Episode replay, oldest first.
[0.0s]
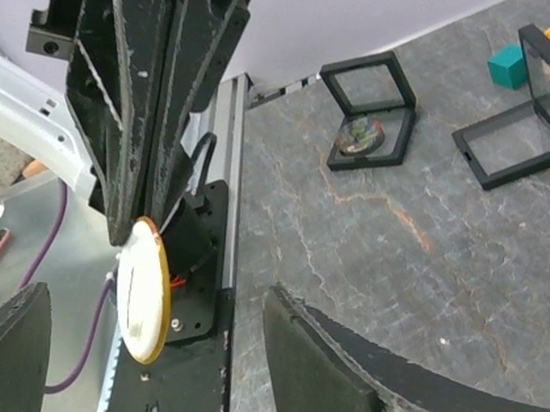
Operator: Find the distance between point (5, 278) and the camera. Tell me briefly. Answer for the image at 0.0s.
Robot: That's 698 mm.
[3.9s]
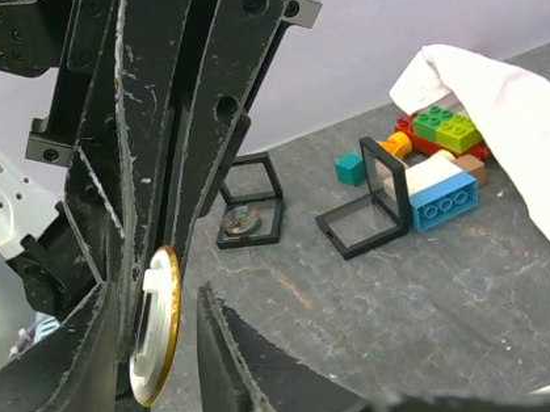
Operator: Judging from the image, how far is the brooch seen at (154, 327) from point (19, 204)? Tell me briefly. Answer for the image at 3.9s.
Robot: About 374 mm apart.
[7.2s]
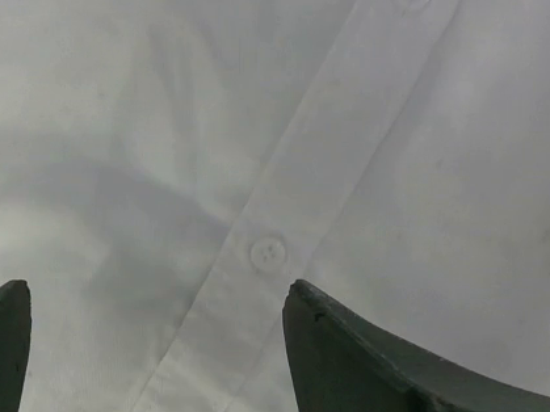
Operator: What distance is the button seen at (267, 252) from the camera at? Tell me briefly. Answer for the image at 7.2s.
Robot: The button seen at (267, 252) sits about 188 mm away.
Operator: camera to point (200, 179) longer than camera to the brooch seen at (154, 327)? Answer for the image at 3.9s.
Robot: yes
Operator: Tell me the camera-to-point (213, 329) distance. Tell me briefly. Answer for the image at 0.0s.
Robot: Point (213, 329) sits about 490 mm away.
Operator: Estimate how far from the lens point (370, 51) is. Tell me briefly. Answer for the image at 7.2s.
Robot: Roughly 184 mm.
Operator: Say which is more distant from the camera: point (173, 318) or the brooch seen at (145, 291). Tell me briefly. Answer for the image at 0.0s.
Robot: Point (173, 318) lies farther out.
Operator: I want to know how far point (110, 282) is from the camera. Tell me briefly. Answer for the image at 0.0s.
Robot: Approximately 592 mm.
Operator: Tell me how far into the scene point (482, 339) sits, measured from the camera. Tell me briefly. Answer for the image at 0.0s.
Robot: That's 398 mm.
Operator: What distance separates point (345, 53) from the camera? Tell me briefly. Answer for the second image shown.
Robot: About 820 mm from the camera.
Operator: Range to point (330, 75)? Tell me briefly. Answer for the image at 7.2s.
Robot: The depth is 184 mm.
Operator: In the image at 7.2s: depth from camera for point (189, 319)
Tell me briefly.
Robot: It's roughly 188 mm from the lens.
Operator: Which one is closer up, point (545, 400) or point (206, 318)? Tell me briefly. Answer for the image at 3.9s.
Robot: Point (545, 400), it seems.
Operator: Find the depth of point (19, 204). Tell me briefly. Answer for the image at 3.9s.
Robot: 469 mm, roughly.
